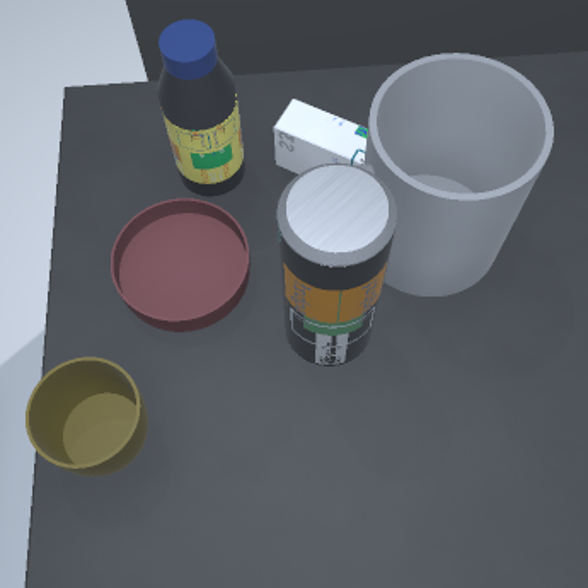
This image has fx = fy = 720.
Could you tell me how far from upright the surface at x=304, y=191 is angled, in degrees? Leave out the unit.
89

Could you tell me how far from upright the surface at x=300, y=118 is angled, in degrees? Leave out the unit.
90

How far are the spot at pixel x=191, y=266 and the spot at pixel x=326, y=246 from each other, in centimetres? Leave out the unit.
16.3

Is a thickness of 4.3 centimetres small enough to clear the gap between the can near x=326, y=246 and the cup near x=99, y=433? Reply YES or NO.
YES

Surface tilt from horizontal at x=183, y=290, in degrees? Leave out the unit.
0

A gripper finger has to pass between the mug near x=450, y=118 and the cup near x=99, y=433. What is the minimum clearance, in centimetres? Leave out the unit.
12.8

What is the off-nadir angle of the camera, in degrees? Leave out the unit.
26

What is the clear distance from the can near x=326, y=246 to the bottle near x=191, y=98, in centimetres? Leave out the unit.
9.1

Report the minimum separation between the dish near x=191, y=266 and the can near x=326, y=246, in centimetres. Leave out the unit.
2.9

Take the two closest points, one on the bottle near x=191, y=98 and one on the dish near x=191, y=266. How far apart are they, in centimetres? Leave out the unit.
1.5

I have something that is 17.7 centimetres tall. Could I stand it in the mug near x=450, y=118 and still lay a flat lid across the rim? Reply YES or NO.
NO

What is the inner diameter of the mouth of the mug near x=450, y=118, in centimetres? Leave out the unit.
8.4

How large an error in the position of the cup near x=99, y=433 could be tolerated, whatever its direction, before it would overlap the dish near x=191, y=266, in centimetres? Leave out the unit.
4.0

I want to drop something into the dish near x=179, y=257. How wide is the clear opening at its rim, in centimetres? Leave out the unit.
8.2

